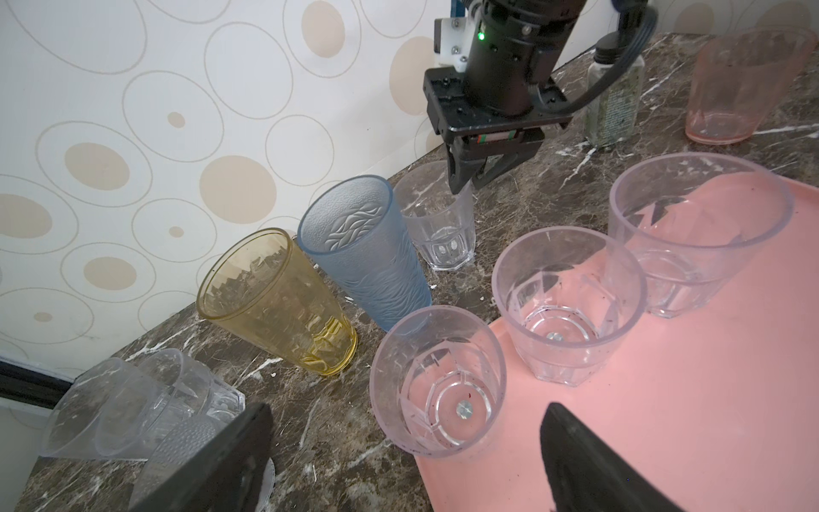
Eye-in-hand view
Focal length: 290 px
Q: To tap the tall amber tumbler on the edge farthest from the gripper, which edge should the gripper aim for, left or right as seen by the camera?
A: left
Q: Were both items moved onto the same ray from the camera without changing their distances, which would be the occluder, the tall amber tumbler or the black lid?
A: the tall amber tumbler
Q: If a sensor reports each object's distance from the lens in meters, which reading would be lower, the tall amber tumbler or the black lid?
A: the tall amber tumbler
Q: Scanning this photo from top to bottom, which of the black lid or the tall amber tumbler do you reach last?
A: the tall amber tumbler
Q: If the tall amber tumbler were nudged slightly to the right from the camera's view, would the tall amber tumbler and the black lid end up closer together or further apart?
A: closer together
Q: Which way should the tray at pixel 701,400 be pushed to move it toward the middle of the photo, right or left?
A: left
